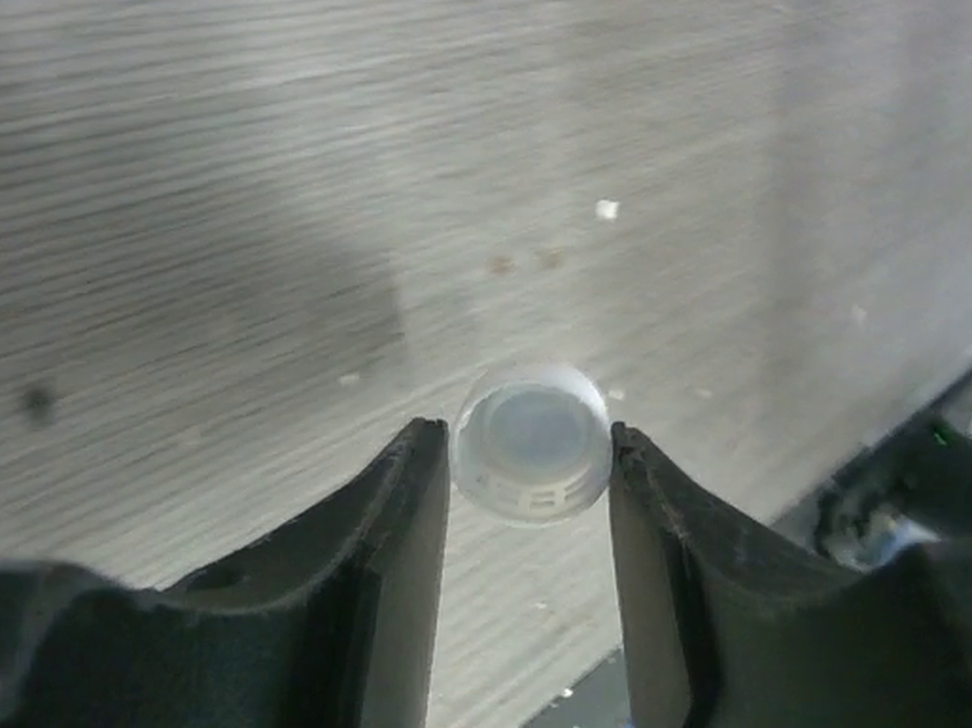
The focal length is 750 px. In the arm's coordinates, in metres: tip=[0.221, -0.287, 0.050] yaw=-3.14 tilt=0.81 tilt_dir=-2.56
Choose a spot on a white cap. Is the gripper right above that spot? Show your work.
White cap: pixel (530, 456)
Where the gripper would land: (525, 433)
Gap right in the image: about -0.004 m
Gap up in the image: about 0.000 m
Image right, in the arm's axes = (cos(yaw), sin(yaw)) = (cos(-3.14), sin(-3.14)) = (-1.000, -0.002)
Image up, in the arm's axes = (-sin(yaw), cos(yaw)) = (0.002, -1.000)
Move = gap right * image right + gap up * image up = -0.004 * (-1.000, -0.002) + 0.000 * (0.002, -1.000) = (0.004, 0.000) m
New position = tip + move = (0.221, -0.287) + (0.004, 0.000) = (0.225, -0.287) m
Length of the move = sqrt(0.004^2 + 0.000^2) = 0.004 m
Lined up (within 0.02 m)? 0.004 < 0.02, so yes
